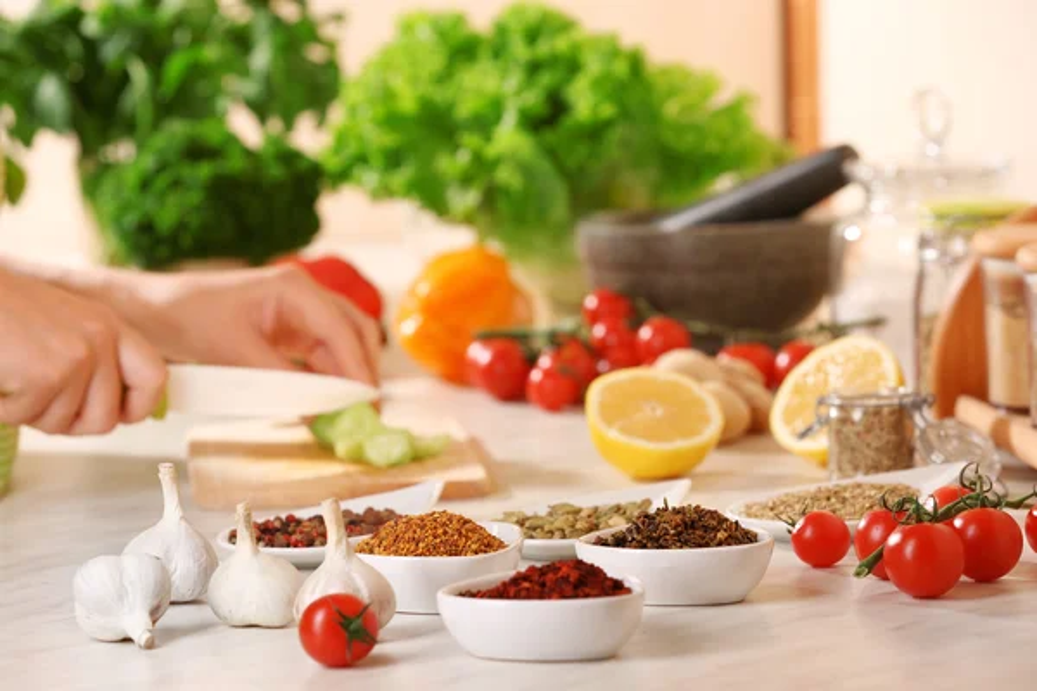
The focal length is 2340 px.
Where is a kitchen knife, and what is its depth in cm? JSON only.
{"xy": [258, 393], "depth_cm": 121.9}
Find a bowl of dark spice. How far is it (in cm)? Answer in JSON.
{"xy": [543, 614], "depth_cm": 90.7}
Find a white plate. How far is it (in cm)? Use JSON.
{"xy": [894, 477], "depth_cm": 112.3}
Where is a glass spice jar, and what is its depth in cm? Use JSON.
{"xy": [894, 436], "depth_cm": 118.5}
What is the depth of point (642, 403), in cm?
129.3
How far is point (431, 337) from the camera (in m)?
1.692
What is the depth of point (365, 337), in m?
1.381
